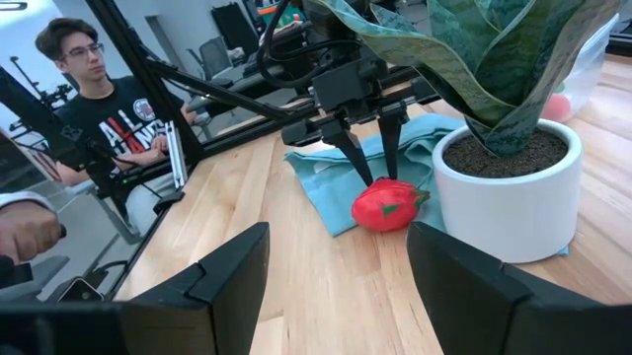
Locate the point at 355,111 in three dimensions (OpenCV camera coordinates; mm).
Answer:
(45, -67, 321)

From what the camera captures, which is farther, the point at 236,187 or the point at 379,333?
the point at 236,187

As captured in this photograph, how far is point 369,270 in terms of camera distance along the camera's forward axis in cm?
28.7

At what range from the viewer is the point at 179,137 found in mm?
702

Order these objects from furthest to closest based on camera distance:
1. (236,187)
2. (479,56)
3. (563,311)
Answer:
1. (236,187)
2. (479,56)
3. (563,311)

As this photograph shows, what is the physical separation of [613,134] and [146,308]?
1.384ft

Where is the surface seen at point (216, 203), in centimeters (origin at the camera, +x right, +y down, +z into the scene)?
(-15.8, 4.2, 53.5)

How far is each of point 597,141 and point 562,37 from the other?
234 millimetres

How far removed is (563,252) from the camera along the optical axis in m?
0.23

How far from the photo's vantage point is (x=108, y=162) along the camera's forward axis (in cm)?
77.7

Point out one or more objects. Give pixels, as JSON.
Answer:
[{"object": "person", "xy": [99, 89]}]

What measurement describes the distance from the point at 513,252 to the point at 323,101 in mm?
198

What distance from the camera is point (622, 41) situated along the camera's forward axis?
421mm

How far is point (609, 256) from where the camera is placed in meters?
0.22

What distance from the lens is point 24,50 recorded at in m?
3.30

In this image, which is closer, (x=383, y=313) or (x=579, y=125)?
(x=383, y=313)

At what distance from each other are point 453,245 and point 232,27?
15.499ft

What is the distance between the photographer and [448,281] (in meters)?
0.08
